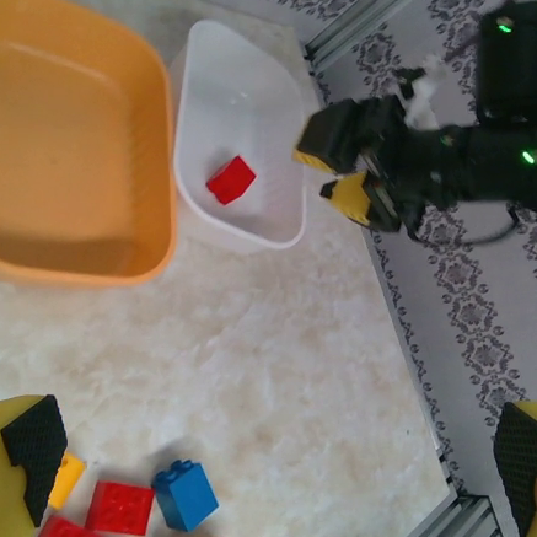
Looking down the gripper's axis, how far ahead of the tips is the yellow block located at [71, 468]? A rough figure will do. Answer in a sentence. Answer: Projected onto the approach axis, the distance from the fingertips to the yellow block located at [71, 468] comes to 16 centimetres.
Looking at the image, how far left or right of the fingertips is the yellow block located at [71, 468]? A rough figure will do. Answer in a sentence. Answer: I need to move sideways to line up with the yellow block located at [71, 468], and the move is 14 centimetres left.
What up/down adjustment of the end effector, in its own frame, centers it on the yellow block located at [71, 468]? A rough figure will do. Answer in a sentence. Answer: Measured in the wrist cam image, the yellow block located at [71, 468]'s vertical distance from the end effector's aim line is 22 centimetres down.
